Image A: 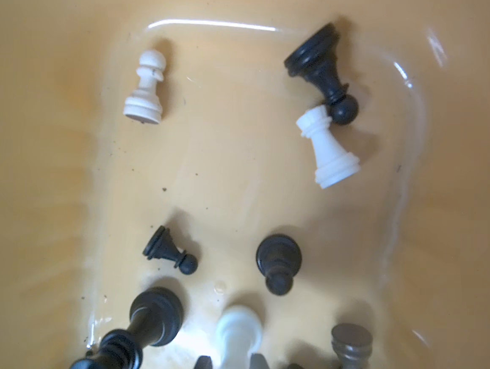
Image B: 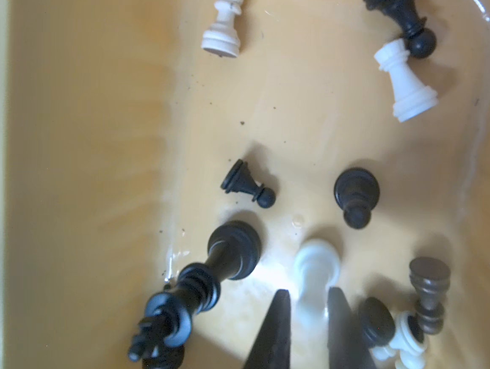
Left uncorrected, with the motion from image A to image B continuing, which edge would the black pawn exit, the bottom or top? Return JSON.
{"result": "top"}
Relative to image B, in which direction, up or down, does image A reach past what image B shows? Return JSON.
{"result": "up"}
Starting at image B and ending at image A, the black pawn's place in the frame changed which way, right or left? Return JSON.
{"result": "left"}
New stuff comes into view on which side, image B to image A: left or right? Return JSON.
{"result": "right"}
